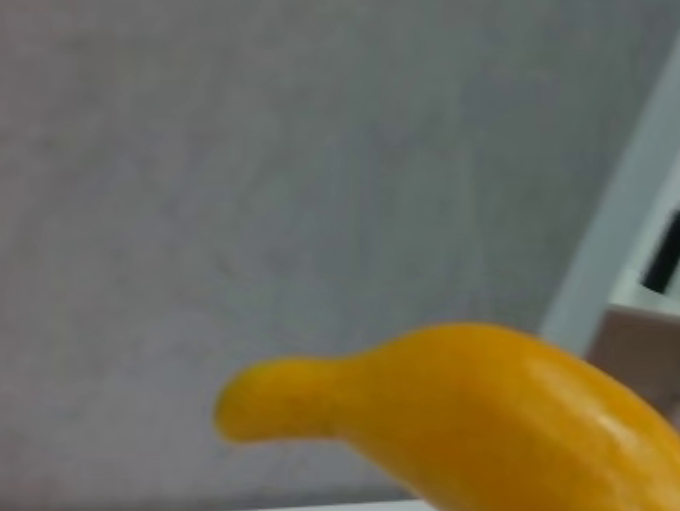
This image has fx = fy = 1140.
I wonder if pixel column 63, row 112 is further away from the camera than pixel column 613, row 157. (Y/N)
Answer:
N
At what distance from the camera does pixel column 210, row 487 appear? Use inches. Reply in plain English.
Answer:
Roughly 26.7 in from the viewpoint.
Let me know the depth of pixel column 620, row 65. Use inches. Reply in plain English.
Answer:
About 29.9 in from the camera.
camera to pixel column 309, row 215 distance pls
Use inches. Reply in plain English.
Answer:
25.2 in from the camera.
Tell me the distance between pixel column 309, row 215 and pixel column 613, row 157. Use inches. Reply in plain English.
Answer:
Roughly 10.6 in.
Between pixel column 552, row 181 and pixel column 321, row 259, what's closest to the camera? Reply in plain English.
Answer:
The nearer one is pixel column 321, row 259.
